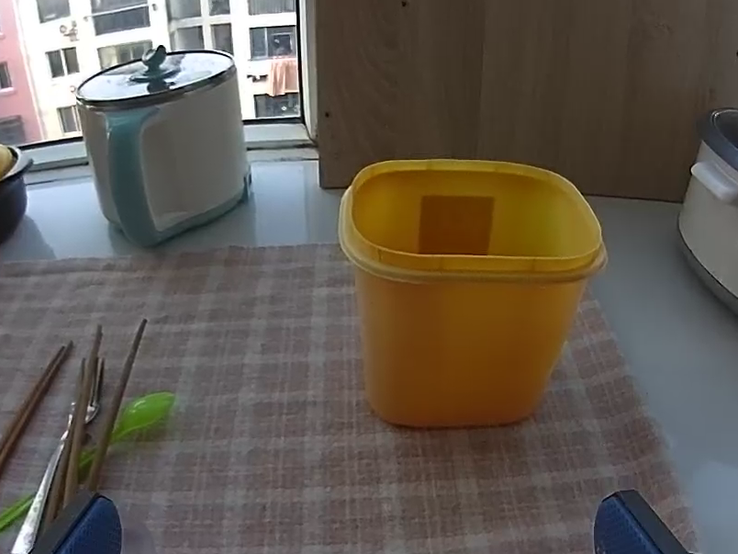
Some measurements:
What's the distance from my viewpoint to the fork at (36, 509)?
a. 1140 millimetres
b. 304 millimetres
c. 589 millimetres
b
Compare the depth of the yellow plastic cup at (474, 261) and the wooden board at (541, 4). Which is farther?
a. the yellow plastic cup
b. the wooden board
b
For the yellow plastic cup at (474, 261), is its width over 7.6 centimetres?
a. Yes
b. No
a
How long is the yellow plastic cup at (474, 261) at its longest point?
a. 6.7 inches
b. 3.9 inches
a
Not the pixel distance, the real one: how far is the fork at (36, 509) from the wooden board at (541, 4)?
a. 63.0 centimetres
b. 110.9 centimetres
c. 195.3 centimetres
a
